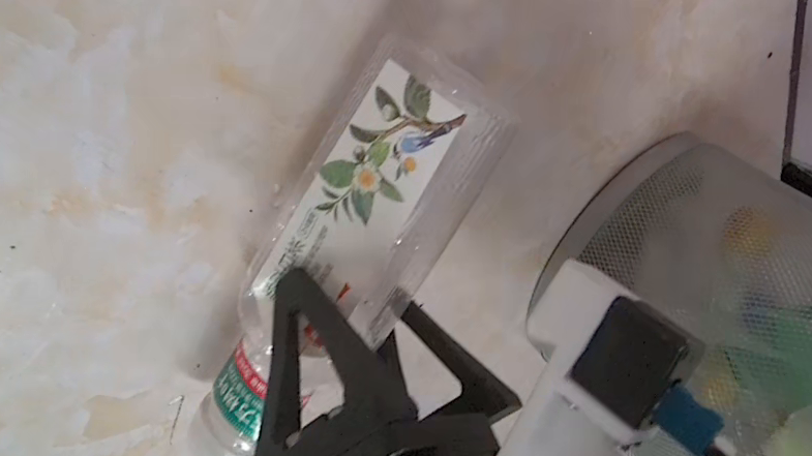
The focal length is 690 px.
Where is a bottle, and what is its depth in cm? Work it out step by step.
Pixel: (415, 139)
Edges: (273, 230), (401, 310)
Apparent span = sqrt((401 - 273)**2 + (310 - 230)**2) = 151 px
Real span ~ 6.4 cm
Distance from the camera = focal length * real span / apparent span = 690 * 6.4 / 151 = 29.2 cm
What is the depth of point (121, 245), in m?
0.276
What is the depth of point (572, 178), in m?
0.468
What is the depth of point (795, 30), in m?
0.588
